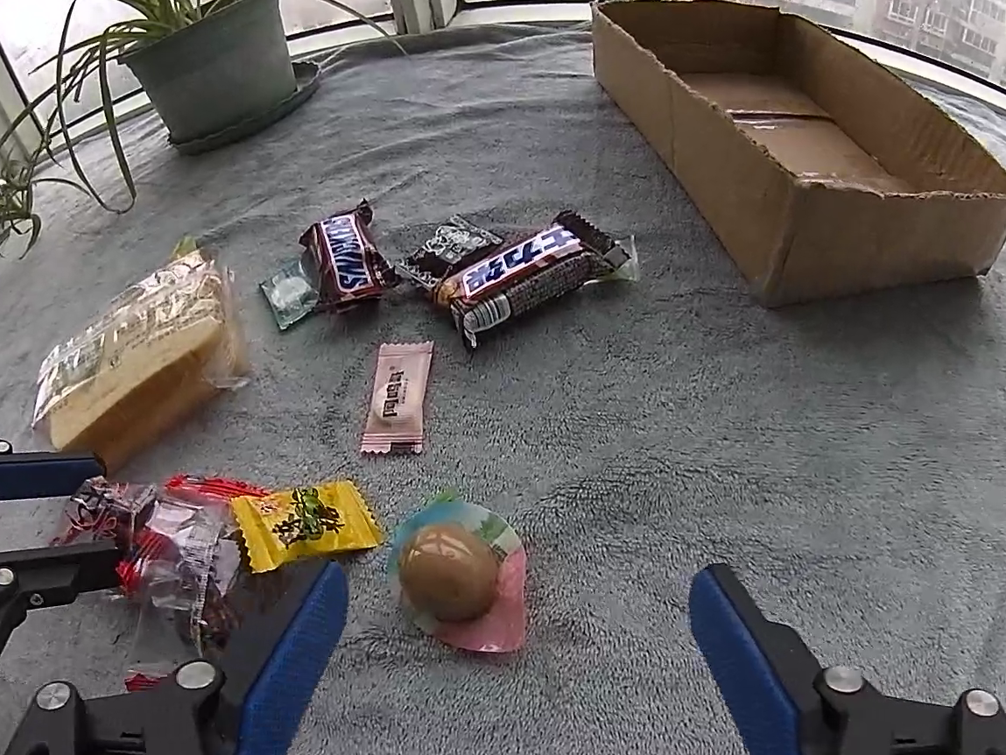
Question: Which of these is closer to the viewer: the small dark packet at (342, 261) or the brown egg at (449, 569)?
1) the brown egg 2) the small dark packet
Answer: 1) the brown egg

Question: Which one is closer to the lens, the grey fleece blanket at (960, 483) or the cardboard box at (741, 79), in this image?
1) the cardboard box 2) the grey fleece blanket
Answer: 2) the grey fleece blanket

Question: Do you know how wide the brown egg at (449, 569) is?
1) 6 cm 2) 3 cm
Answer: 2) 3 cm

